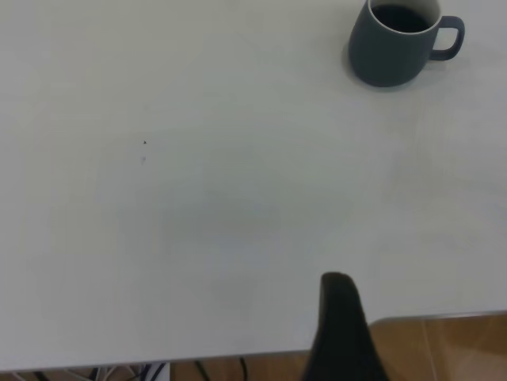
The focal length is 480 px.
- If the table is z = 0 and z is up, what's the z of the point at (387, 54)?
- Around 5.9 cm
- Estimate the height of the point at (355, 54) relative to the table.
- Around 2.8 cm
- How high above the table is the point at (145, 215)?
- Around 0.0 cm
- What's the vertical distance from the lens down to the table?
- Around 47.6 cm
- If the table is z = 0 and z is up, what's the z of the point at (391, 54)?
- Around 6.0 cm
